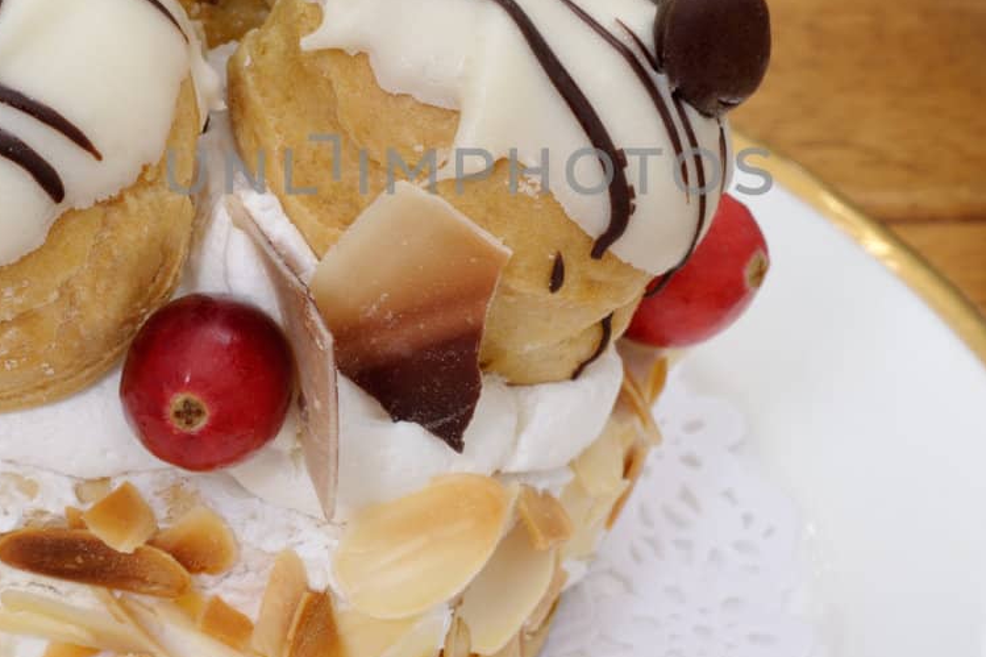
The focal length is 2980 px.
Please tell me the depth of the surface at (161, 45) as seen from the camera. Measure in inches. 10 inches
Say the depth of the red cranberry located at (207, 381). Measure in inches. 10 inches
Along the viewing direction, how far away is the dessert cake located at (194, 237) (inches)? 11 inches
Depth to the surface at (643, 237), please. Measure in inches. 10 inches
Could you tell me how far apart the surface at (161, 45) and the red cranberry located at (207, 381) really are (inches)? 1 inch
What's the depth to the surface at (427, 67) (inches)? 10 inches
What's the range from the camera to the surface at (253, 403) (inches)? 10 inches
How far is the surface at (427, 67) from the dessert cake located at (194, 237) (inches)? 1 inch
